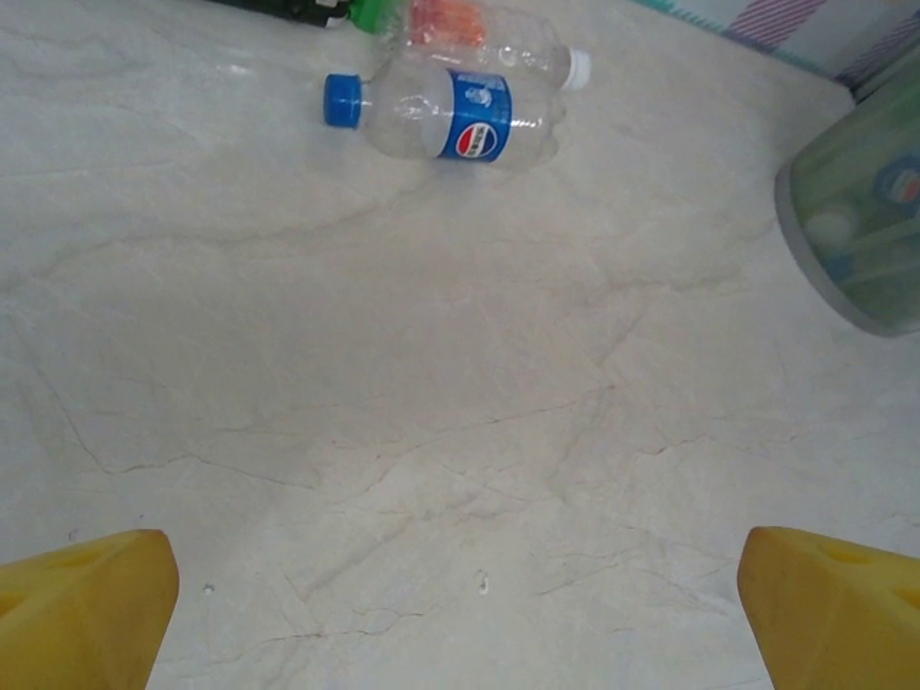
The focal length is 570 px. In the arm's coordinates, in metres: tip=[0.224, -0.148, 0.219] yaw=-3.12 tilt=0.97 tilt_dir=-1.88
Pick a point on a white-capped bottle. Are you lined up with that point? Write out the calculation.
White-capped bottle: at (503, 36)
Going straight down, the gripper lands at: (267, 593)
Error right in the picture ≈ 0.110 m
Error up in the picture ≈ 0.368 m
Picture right, in the arm's axes = (cos(yaw), sin(yaw)) = (cos(-3.12), sin(-3.12)) = (-1.000, -0.022)
Picture up, in the arm's axes = (-sin(yaw), cos(yaw)) = (0.022, -1.000)
Move = error right × picture right + error up × picture up = 0.110 × (-1.000, -0.022) + 0.368 × (0.022, -1.000) = (-0.102, -0.370) m
Target = tip + move = (0.224, -0.148) + (-0.102, -0.370) = (0.122, -0.518) m
Distance to move = √((-0.102)² + (-0.370)²) = 0.384 m
Lined up (within 0.02 m)? 0.384 ≥ 0.02, so no
